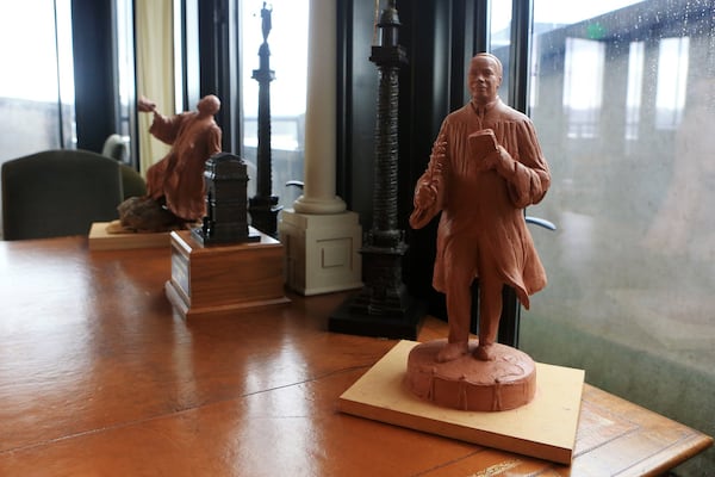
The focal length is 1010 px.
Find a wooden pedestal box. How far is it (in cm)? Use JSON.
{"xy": [224, 276], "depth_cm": 172.9}
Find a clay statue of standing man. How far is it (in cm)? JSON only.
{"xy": [482, 209], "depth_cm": 124.4}
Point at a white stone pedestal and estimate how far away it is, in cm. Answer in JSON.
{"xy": [322, 252], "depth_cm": 185.2}
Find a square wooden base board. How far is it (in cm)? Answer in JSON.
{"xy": [470, 426], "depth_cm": 119.8}
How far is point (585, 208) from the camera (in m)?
1.571
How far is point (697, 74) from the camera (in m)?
1.372
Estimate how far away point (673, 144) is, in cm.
141.3
